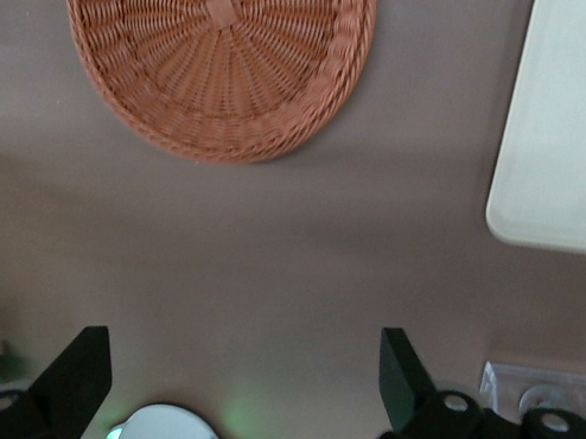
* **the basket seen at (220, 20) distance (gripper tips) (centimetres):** 37.6
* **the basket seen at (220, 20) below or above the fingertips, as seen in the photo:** above
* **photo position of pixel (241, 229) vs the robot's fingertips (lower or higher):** higher
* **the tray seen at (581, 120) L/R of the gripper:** right
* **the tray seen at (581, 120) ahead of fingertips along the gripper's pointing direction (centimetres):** 29.0
